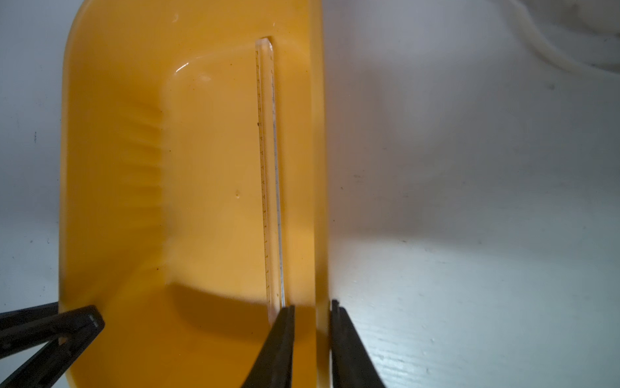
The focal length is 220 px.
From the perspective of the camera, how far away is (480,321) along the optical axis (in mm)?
132

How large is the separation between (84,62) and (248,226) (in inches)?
5.34

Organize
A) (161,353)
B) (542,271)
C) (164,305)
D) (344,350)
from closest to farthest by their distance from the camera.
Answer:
(344,350), (542,271), (161,353), (164,305)

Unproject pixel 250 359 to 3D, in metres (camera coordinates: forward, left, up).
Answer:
(0.161, 0.043, -0.111)

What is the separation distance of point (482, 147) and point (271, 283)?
0.526 ft

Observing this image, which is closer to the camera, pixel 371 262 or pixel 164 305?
pixel 371 262

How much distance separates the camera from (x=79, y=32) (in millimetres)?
126

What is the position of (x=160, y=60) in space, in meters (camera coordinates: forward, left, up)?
(0.165, 0.113, 0.094)

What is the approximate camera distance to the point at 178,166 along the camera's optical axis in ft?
0.58

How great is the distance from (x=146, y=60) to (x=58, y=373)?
17.7cm

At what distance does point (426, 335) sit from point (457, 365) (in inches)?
0.87

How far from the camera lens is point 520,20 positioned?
12.7 centimetres

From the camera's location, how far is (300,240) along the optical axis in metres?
0.16

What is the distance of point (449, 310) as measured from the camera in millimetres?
136

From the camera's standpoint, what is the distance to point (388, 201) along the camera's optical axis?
14.5 cm

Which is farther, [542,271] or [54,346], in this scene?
[542,271]

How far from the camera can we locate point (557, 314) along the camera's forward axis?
123 mm

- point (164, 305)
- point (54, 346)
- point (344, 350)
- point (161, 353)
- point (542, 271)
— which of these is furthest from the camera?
point (164, 305)

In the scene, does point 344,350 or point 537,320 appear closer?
point 344,350

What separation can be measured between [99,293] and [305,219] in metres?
0.14

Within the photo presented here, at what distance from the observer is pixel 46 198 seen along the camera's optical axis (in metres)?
0.23

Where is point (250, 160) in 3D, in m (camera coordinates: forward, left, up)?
(0.164, 0.044, 0.023)

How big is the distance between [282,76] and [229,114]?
4.8 cm
